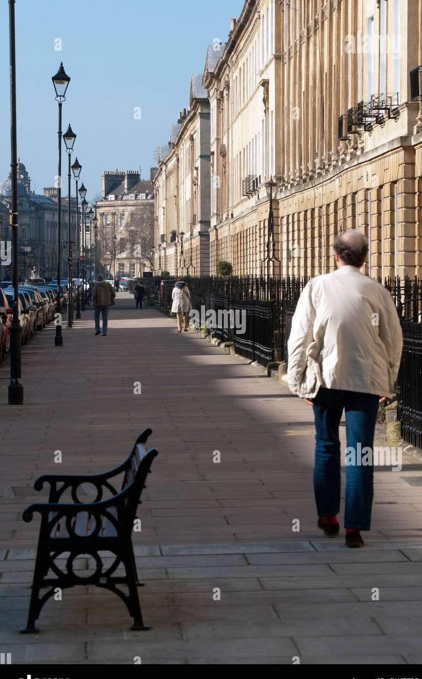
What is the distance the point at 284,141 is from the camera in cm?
4912

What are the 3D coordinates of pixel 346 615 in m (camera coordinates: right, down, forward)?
(0.66, 1.34, 5.01)

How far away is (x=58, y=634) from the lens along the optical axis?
4.79 meters

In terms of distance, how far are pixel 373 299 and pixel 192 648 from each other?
257 centimetres

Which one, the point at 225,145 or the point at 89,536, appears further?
the point at 225,145

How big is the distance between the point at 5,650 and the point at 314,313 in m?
2.79

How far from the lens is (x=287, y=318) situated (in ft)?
56.5

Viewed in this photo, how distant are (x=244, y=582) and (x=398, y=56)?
23065mm

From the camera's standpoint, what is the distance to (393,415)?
36.1ft

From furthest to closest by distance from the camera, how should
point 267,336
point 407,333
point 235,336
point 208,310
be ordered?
point 208,310 → point 235,336 → point 267,336 → point 407,333

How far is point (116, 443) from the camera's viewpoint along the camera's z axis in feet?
34.6

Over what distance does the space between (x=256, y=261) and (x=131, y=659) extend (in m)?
52.2

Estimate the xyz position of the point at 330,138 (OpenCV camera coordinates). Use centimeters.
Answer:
(436, -737, 3782)

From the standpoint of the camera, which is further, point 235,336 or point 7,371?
point 235,336

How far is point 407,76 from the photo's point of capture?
2520 centimetres

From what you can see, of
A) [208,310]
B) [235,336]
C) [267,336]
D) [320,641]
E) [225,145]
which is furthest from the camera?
[225,145]

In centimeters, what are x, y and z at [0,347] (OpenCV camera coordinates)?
(-427, 17, 2104)

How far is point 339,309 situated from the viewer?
20.4 feet

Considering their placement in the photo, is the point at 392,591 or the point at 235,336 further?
the point at 235,336

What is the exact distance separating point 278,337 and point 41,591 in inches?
518

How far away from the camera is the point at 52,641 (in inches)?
185

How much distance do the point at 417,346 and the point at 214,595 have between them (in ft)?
16.4
